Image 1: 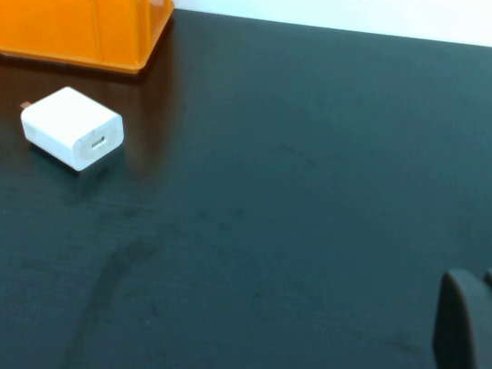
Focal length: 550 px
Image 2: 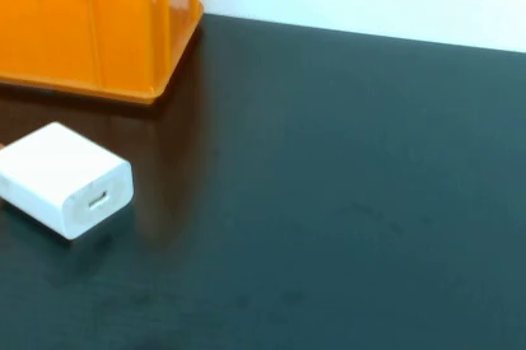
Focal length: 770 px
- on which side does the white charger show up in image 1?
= left
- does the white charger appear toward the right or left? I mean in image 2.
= left
